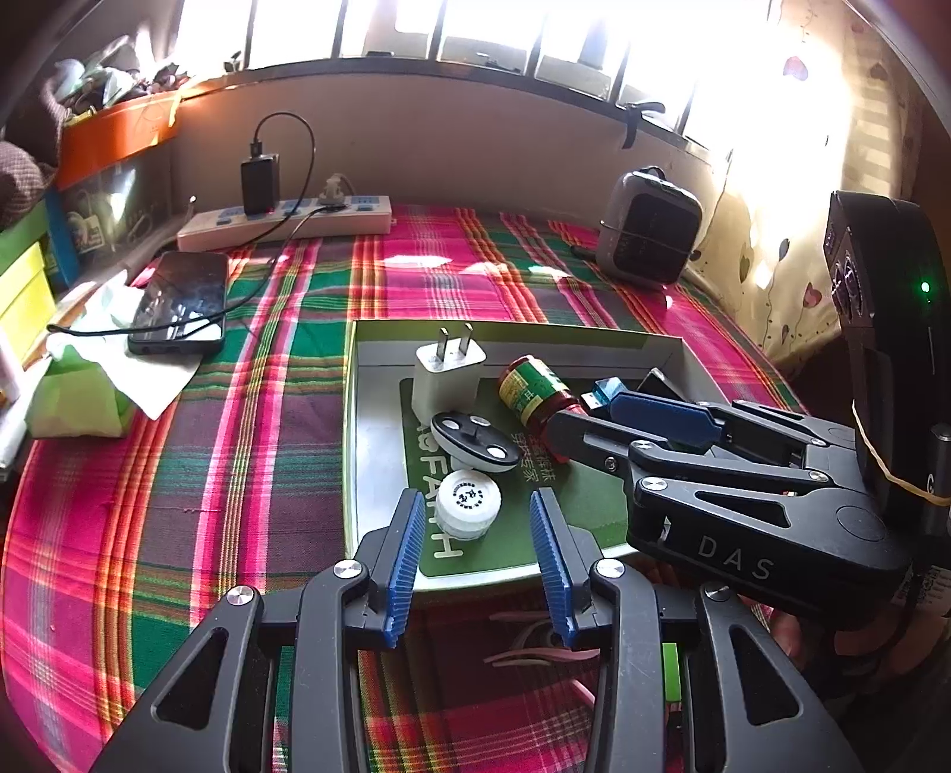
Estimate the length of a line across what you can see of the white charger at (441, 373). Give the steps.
Physical size ≈ 3.4 cm
Edges: (414, 371), (481, 378)
Size in the image = √((481 - 414)² + (378 - 371)²) = 67 px
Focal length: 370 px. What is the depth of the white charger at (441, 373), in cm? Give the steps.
Depth = focal length · physical size / size in the image = 370 · 3.4 / 67 = 18.8 cm
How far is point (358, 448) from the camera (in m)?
0.18
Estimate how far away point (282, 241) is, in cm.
32.4
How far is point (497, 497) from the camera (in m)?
0.15
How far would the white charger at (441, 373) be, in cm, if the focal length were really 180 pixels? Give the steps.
Depth = focal length · physical size / size in the image = 180 · 3.4 / 67 = 9.1 cm
